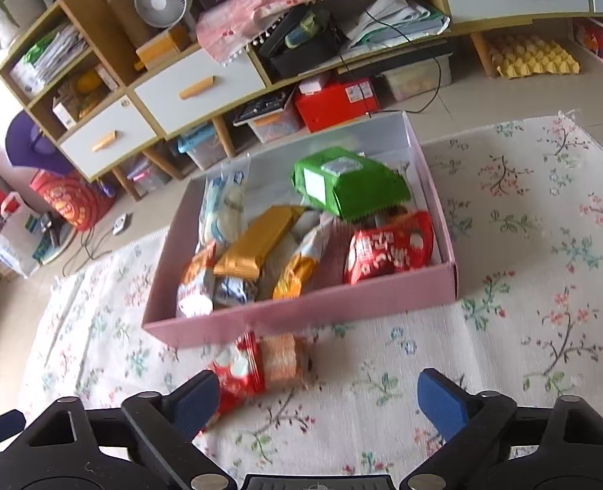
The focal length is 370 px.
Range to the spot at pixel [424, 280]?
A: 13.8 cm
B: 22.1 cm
B

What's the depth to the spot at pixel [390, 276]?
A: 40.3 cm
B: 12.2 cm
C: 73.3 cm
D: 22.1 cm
D

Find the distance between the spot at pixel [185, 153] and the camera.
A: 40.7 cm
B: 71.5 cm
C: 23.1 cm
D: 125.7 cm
D

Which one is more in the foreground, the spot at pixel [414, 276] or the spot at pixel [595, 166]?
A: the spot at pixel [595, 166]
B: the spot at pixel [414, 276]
B

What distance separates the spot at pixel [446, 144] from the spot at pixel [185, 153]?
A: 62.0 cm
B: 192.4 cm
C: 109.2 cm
C

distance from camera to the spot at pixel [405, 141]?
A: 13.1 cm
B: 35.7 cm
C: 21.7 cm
B

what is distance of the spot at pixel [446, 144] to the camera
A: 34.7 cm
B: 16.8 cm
A

